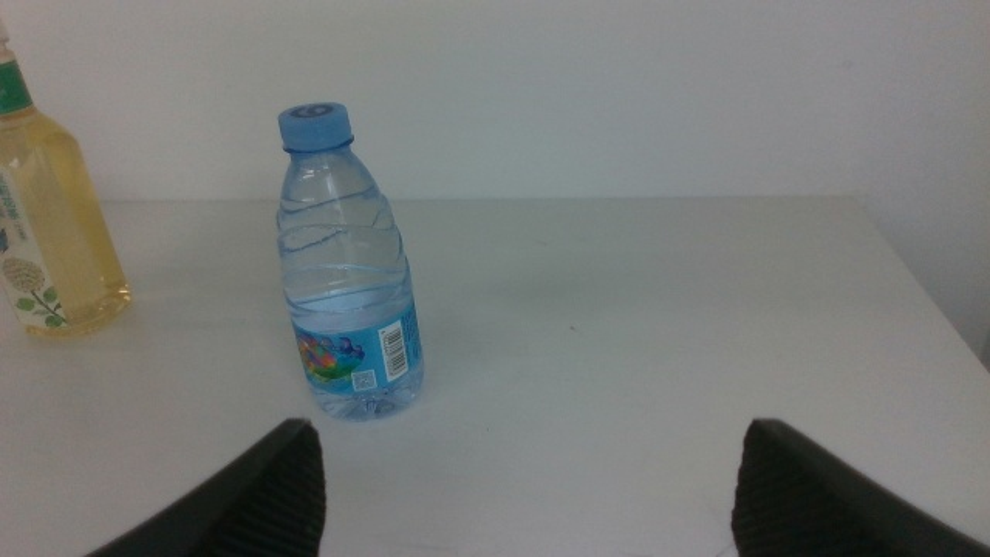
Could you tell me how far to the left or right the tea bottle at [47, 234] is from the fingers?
293 millimeters left.
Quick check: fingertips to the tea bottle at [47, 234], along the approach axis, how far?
~329 millimeters.
